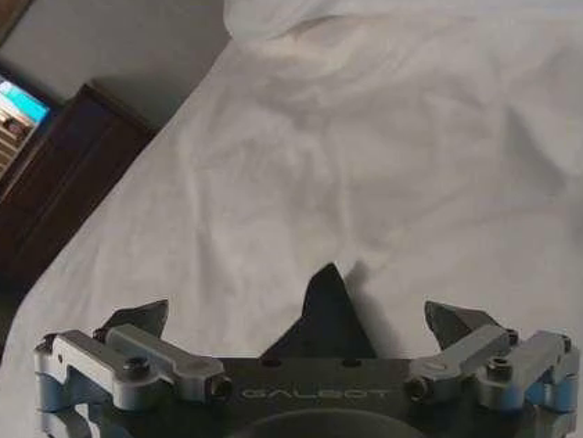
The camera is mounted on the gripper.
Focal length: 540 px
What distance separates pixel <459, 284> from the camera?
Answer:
about 31.0 centimeters
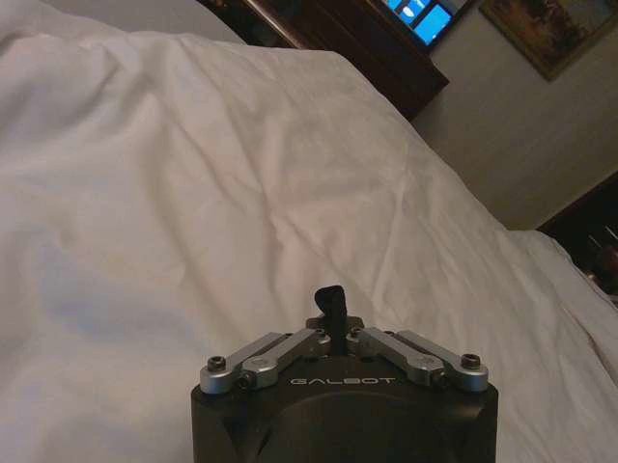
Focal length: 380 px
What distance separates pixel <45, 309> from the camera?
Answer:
about 15.8 centimeters
